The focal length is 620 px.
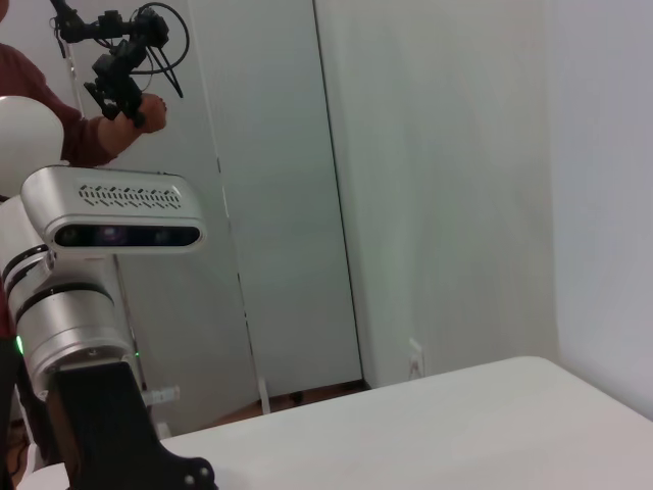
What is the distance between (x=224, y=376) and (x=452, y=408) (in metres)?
1.473

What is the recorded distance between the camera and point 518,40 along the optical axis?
95.5 cm

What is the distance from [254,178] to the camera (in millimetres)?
1904

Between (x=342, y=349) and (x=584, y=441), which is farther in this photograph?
(x=342, y=349)

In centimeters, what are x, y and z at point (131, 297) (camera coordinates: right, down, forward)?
(-62.3, 15.7, 191.2)

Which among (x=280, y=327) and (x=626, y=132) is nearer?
(x=626, y=132)

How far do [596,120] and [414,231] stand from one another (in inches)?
33.35

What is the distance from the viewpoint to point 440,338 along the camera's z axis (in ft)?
4.683

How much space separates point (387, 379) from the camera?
188.1cm

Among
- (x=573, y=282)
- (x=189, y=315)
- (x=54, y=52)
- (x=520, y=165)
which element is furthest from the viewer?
(x=189, y=315)

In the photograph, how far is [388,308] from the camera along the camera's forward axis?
173.2 centimetres

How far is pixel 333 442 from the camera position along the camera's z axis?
2.036 ft

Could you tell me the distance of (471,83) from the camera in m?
1.101

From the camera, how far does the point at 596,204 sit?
626mm

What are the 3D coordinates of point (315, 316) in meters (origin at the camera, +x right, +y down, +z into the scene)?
(-0.058, 0.232, 2.037)

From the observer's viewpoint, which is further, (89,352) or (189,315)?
(189,315)

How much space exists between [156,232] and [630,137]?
0.443 m

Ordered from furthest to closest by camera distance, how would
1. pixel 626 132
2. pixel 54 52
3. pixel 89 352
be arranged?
1. pixel 54 52
2. pixel 626 132
3. pixel 89 352

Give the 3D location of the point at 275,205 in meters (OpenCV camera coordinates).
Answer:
(-0.180, -0.129, 1.932)

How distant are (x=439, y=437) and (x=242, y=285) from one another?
141.5 cm

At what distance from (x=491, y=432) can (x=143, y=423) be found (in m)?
0.376

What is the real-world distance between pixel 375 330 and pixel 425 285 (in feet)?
1.541

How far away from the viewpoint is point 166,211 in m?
0.329
